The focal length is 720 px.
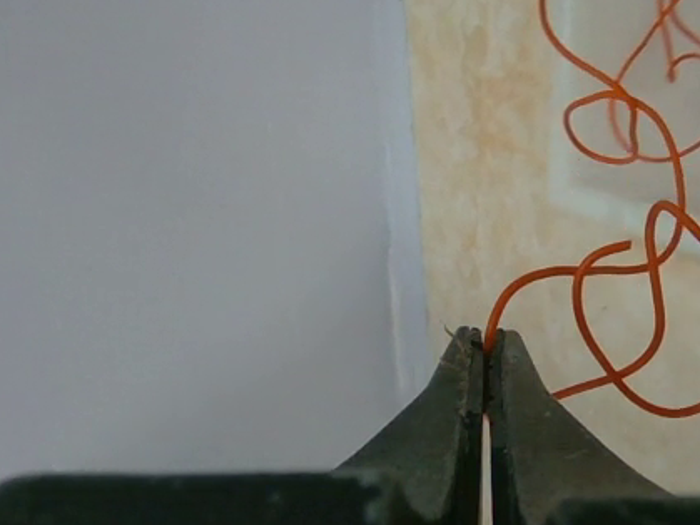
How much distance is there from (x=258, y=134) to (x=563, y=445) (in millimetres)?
445

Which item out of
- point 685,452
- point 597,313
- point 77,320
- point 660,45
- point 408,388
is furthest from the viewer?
point 77,320

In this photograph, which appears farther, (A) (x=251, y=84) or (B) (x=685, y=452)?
(A) (x=251, y=84)

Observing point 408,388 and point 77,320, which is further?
point 77,320

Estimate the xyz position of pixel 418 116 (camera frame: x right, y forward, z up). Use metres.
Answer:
(0.048, 0.499, 0.101)

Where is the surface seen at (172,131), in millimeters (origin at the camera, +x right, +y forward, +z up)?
(-108, 481, 82)

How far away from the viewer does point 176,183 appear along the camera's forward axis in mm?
489

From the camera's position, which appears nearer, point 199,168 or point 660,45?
point 660,45

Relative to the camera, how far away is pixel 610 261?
35.2cm

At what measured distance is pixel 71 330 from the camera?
480mm

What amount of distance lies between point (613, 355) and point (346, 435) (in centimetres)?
30.6

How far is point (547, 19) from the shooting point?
1.178 ft

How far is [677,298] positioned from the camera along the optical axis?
1.035ft

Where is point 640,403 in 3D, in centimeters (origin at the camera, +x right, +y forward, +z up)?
(14.9, 35.3, -7.3)

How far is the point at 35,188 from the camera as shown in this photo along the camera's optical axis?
17.97 inches

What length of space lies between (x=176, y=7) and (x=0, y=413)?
265mm

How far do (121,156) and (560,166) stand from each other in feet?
0.876

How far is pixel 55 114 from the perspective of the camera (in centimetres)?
45.2

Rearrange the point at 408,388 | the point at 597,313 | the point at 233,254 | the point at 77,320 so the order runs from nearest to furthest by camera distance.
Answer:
the point at 408,388 → the point at 597,313 → the point at 77,320 → the point at 233,254

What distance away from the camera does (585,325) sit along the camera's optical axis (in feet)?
1.212

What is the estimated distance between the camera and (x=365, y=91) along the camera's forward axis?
0.529 m

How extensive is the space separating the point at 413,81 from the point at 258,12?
0.357 ft

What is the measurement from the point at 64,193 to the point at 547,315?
0.962 ft
